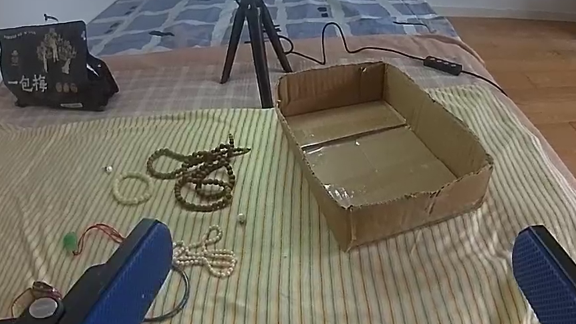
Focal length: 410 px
Is the cardboard box at (389, 161) small enough across to fit a 10 in opening? Return a boolean.
true
Which is closer to the camera if you compare the cardboard box at (389, 161) and the black tripod at (252, 10)?
the cardboard box
Give me the depth of the black snack bag.
22.2 in
